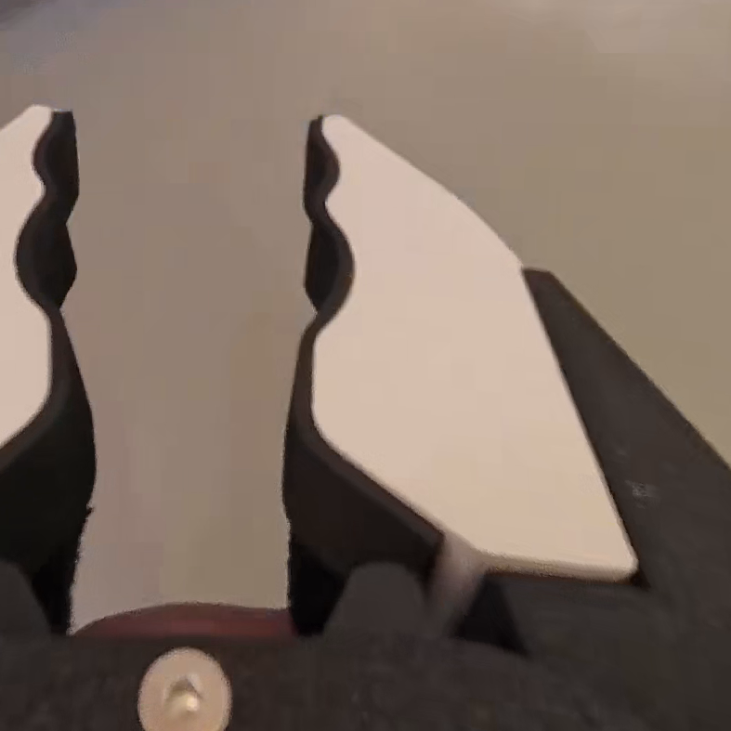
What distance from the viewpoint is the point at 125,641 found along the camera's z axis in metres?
0.056

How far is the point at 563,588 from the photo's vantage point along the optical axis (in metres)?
0.071

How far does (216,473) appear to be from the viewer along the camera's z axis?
0.229 m

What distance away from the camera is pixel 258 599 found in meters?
0.220

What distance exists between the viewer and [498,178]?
293 millimetres

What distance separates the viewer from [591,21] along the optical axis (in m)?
0.337
